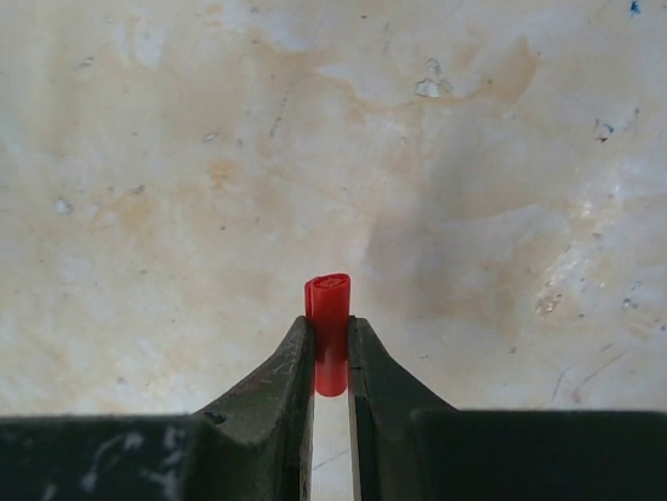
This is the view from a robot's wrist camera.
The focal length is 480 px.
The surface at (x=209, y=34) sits 178 mm from the camera.
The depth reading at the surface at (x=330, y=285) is 134 mm.
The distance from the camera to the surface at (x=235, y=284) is 205 mm.
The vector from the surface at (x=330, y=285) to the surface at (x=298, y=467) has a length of 61 mm.
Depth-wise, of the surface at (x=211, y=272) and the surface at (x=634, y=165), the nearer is the surface at (x=634, y=165).
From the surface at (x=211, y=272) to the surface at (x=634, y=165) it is 164 mm.
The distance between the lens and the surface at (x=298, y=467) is 79 mm.
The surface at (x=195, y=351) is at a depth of 222 mm.
